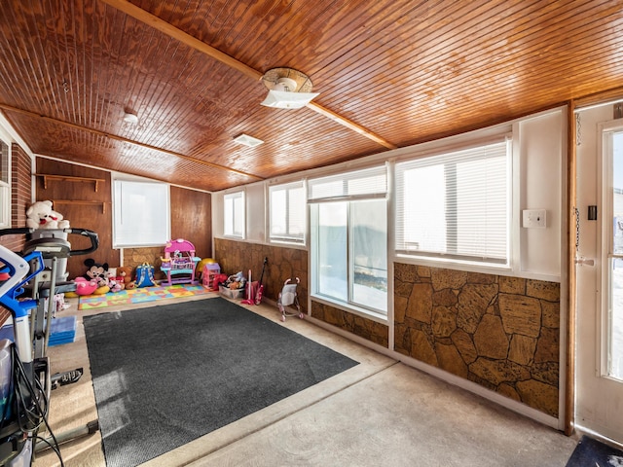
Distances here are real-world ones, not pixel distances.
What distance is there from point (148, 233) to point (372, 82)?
6.72 metres

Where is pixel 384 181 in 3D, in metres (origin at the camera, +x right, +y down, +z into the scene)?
(0.85, -0.60, 3.50)

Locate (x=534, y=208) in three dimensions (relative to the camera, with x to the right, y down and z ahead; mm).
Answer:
(1713, -190, 2324)

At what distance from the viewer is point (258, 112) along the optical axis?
9.16ft

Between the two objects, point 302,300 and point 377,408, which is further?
point 302,300

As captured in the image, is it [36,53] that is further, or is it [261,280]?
[261,280]

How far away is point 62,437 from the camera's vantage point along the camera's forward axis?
2020 mm

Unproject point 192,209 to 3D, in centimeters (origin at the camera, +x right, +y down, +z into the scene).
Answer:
(-306, -61, 778)

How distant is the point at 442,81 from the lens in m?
2.03

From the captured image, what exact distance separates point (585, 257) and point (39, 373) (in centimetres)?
383

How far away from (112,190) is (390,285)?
6.38 metres

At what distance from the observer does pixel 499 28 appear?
4.96 feet

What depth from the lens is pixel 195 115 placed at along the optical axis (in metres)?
3.01

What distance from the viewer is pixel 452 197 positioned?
2.85 metres

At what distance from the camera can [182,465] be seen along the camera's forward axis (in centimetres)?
186

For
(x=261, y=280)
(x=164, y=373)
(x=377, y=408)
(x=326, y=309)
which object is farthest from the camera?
(x=261, y=280)

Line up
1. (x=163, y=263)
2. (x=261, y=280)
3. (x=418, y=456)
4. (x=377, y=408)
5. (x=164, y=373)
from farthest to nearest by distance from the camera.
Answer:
(x=163, y=263), (x=261, y=280), (x=164, y=373), (x=377, y=408), (x=418, y=456)

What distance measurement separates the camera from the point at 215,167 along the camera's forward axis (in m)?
5.18

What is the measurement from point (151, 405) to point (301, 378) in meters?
1.28

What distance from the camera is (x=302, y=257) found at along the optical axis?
4.81 m

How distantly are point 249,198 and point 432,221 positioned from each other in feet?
13.7

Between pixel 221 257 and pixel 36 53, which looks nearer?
pixel 36 53

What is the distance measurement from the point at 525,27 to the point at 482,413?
262 centimetres
